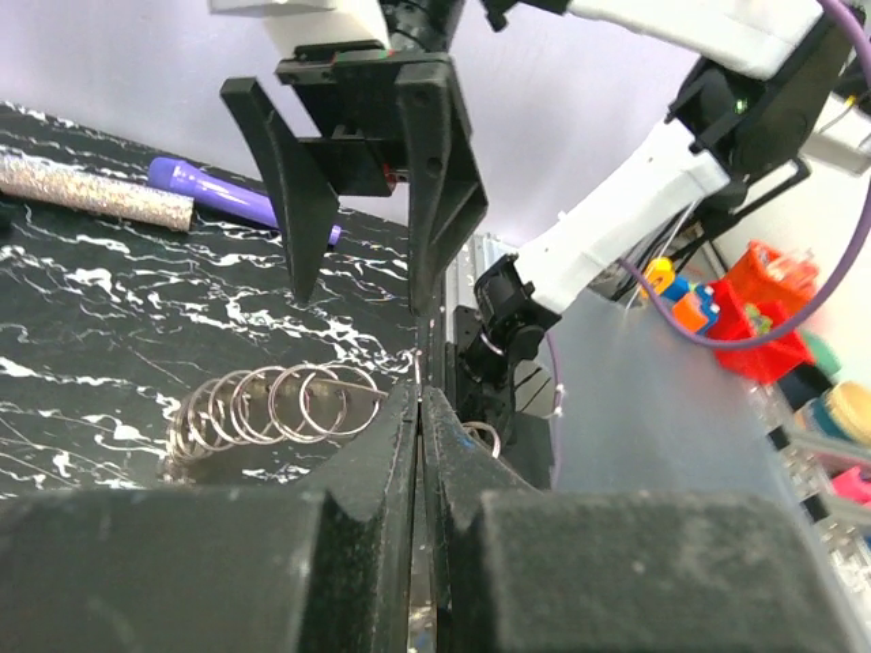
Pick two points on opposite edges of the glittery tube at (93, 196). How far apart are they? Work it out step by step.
Physical size ≈ 3.9 cm
Edge pixels: (91, 211), (98, 176)
Size in the image = √((98 − 91)² + (211 − 176)²) = 36 px
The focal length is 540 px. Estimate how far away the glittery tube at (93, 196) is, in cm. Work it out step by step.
Depth = focal length × physical size / size in the image = 540 × 3.9 / 36 = 58.5 cm
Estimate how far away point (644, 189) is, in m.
0.452
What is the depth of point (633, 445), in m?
0.654
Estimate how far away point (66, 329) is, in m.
0.484
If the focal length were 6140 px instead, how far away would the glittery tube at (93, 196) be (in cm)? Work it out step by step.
Depth = focal length × physical size / size in the image = 6140 × 3.9 / 36 = 665.2 cm
